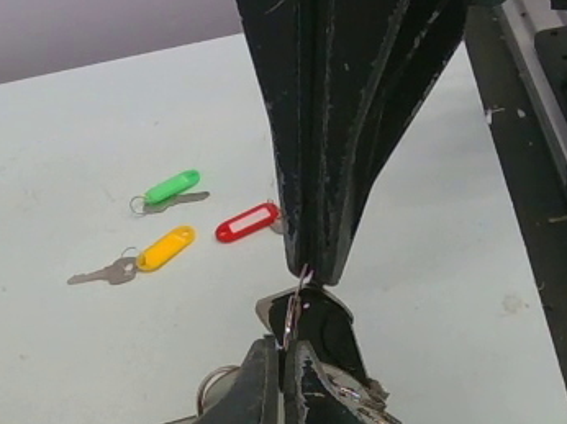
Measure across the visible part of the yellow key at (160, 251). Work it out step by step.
True size ≈ 4.8 cm
Endpoints: (140, 267), (193, 228)
Size in the image = sqrt((193 - 140)^2 + (267 - 228)^2) = 66 px
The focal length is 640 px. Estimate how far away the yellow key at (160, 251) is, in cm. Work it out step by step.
Distance = focal length * true size / size in the image = 640 * 4.8 / 66 = 46.5 cm
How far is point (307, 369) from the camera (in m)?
0.119
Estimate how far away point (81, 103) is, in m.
0.657
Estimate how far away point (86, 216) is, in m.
0.515
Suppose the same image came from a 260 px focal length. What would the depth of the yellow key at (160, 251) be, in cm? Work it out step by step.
Distance = focal length * true size / size in the image = 260 * 4.8 / 66 = 18.9 cm
